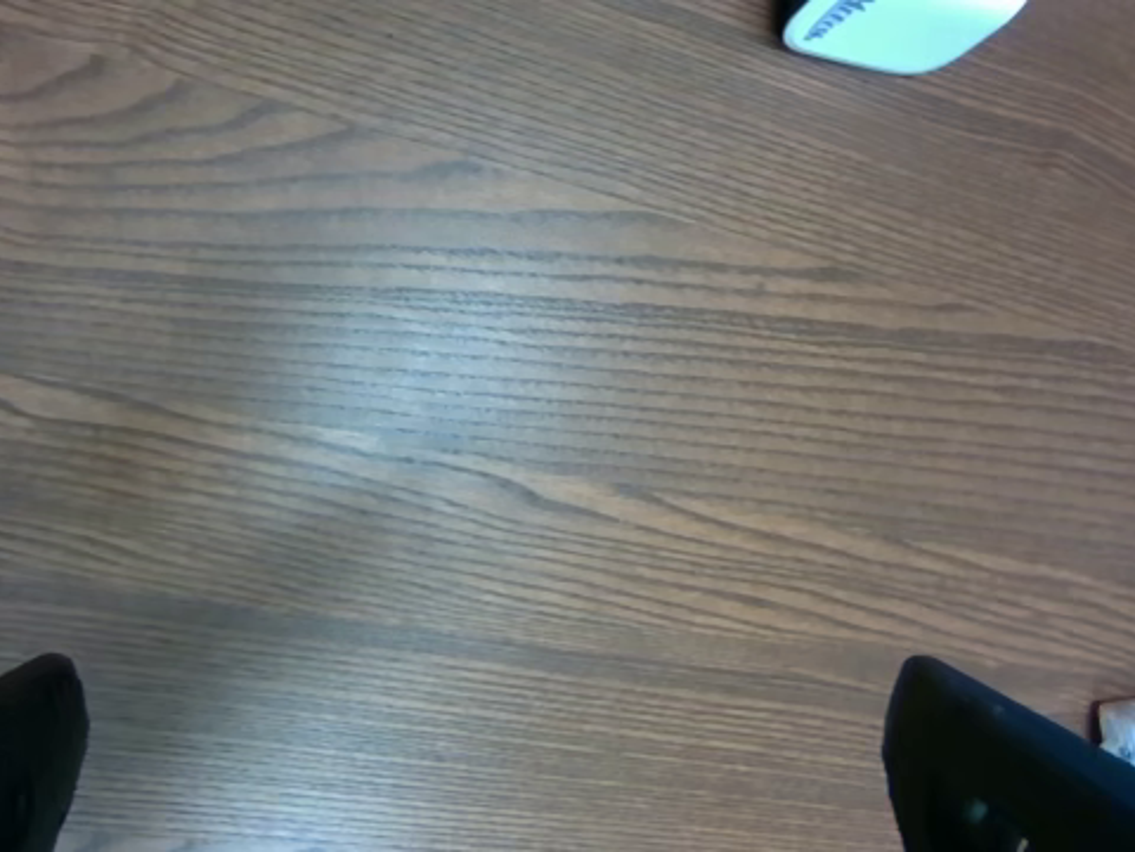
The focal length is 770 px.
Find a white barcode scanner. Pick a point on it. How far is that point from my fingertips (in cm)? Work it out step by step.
Where the fingertips would meet: pixel (463, 699), depth: about 9.5 cm
White barcode scanner: pixel (897, 36), depth: about 32.8 cm
Ahead = object depth - fingertip depth = 32.8 - 9.5 = 23.3 cm
Right of the fingertips: about 18.5 cm
Down from the fingertips: about -20.3 cm
Total distance = sqrt(ahead^2 + right^2 + down^2) = sqrt(23.3^2 + 18.5^2 + (-20.3)^2) = 36.0 cm
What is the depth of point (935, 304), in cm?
37.3
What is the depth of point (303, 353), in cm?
29.9
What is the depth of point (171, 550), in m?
0.288
